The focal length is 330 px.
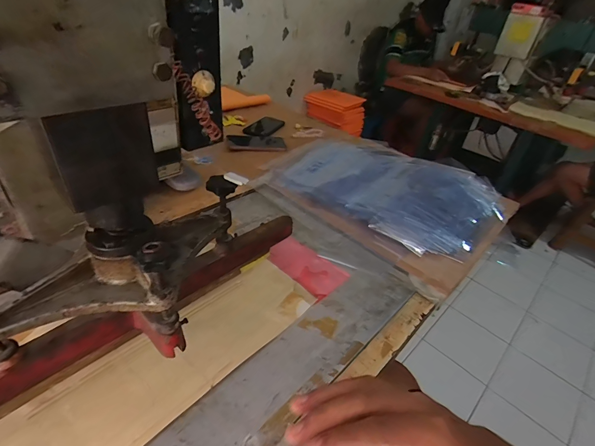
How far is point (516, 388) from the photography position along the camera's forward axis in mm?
1438

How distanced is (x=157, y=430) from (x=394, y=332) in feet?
1.07

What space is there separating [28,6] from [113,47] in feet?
0.15

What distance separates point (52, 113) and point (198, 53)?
0.41 meters

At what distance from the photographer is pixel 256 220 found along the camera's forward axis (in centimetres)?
66.1

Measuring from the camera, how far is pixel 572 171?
2.23m

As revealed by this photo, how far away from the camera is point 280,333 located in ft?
1.49

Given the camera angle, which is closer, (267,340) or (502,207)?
(267,340)

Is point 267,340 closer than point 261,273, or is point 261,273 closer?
point 267,340

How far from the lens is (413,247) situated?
0.62 meters

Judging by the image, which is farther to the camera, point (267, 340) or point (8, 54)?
point (267, 340)

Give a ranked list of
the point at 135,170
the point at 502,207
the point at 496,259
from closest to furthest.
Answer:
the point at 135,170, the point at 502,207, the point at 496,259

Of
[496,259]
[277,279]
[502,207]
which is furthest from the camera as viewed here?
[496,259]

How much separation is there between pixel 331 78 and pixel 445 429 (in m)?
2.61

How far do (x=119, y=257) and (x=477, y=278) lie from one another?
6.987 ft

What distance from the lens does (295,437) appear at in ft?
0.74

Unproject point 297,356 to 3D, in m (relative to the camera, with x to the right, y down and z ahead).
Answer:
(0.000, 0.177, 0.433)

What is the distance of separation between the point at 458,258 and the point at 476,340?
124.2 cm

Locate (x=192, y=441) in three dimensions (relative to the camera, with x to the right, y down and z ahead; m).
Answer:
(-0.109, 0.227, 0.339)

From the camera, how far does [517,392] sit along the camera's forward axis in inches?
56.11

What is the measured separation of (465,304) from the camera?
1.87m

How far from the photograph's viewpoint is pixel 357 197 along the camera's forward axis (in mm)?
713

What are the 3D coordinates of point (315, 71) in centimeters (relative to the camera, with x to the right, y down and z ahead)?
(13.3, -111.9, 241.9)
